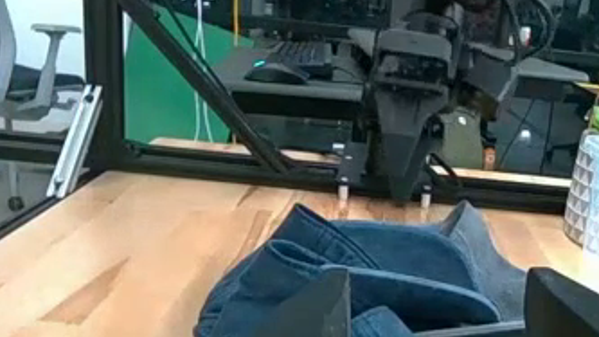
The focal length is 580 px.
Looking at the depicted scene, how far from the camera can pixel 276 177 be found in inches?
30.87

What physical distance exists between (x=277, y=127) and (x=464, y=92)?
0.750 metres

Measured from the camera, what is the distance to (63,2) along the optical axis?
131.07 inches

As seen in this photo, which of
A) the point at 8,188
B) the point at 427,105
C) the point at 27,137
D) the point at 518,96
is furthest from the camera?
the point at 518,96

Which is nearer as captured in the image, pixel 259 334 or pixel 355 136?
pixel 259 334

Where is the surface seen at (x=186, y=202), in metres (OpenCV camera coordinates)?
(-0.129, 0.041, 0.711)

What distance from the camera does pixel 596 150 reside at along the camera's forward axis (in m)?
0.530

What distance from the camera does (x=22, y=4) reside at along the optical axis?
3.141m

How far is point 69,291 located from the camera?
0.505 meters

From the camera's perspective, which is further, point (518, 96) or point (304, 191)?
point (518, 96)

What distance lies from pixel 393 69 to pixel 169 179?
0.403m

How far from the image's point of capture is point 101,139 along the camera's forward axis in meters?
0.791

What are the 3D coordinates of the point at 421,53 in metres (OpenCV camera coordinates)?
(0.100, -0.094, 0.466)

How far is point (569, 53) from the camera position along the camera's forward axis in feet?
11.727

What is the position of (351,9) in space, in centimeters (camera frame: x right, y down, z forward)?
(33.7, -98.5, 364.5)

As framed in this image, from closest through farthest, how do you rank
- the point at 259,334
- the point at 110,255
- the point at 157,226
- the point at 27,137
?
1. the point at 259,334
2. the point at 110,255
3. the point at 157,226
4. the point at 27,137

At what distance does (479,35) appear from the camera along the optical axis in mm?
499

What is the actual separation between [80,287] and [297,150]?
1.633ft

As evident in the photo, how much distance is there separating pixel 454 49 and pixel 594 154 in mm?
188

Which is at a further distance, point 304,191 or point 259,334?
point 304,191

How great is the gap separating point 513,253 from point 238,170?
1.231 feet

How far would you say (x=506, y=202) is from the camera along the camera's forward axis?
2.463ft

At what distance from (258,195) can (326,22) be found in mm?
3119
